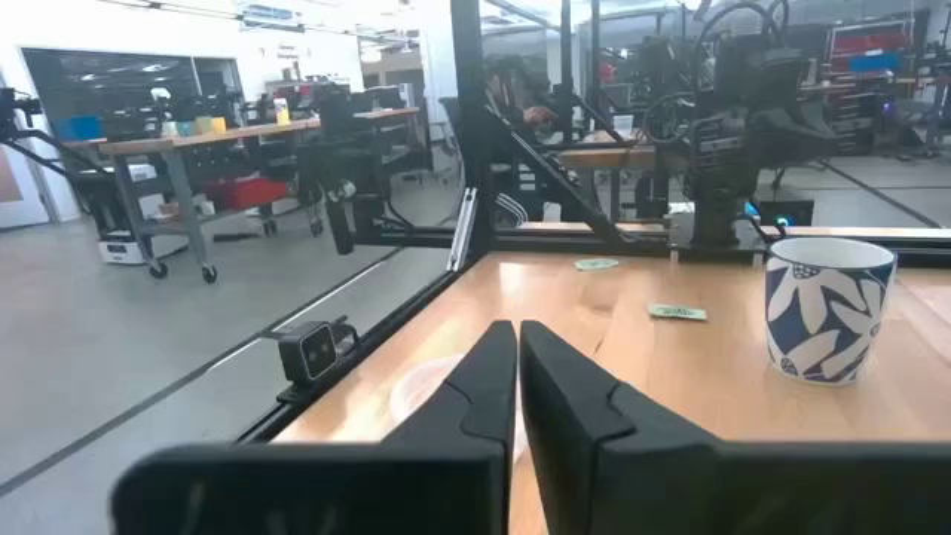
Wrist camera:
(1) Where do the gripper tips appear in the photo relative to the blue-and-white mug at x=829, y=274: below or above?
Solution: Below
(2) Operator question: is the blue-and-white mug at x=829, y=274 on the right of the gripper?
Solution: Yes
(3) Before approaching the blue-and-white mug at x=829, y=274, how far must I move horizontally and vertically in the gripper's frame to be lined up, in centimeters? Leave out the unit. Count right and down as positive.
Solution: (25.6, 7.4)
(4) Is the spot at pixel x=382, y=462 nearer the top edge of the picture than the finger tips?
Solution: No
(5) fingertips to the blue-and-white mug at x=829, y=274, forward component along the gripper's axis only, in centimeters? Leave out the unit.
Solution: 23.7
